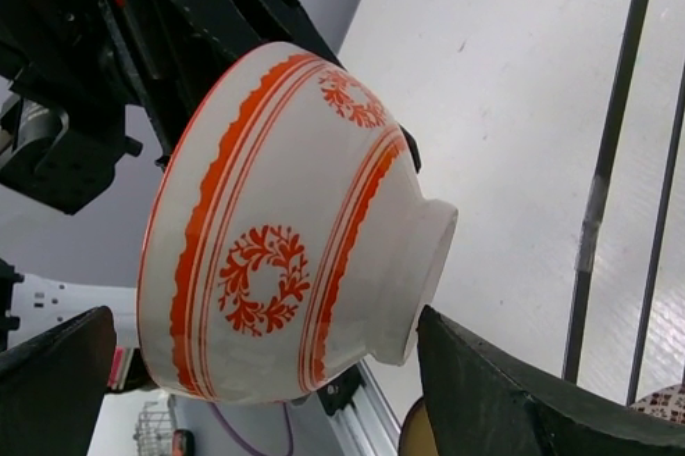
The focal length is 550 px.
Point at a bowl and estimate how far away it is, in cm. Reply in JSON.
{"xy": [295, 248], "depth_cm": 12.9}
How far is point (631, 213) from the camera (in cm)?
34.7
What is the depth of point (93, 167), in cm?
31.5
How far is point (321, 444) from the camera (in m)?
0.632
